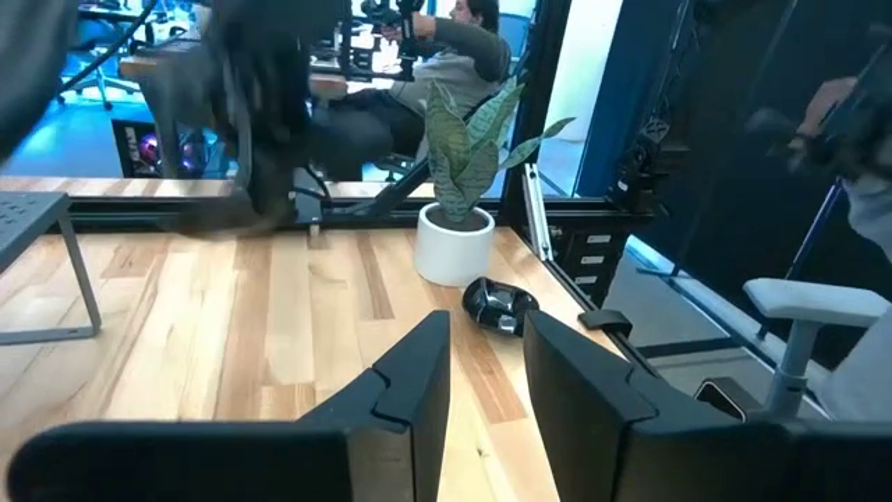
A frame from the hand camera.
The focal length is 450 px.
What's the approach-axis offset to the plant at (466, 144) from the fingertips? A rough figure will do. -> ~407 mm
